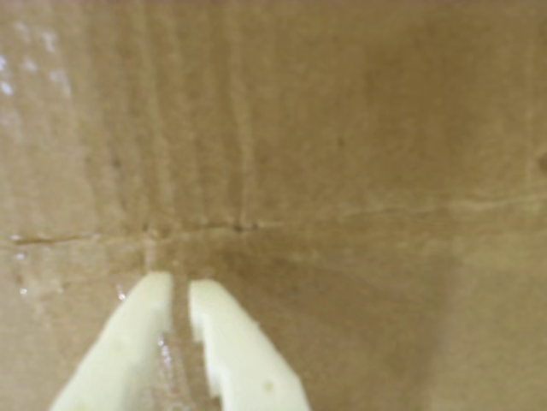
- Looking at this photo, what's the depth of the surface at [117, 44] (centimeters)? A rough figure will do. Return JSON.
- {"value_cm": 11}
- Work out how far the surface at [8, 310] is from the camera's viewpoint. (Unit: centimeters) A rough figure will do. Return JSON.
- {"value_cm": 12}
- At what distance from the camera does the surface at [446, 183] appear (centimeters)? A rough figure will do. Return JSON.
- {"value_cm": 11}
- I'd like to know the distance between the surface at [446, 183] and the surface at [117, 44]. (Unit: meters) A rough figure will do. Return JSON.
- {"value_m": 0.05}
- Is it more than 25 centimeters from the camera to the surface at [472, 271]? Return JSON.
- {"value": false}
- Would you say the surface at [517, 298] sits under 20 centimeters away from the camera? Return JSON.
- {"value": true}
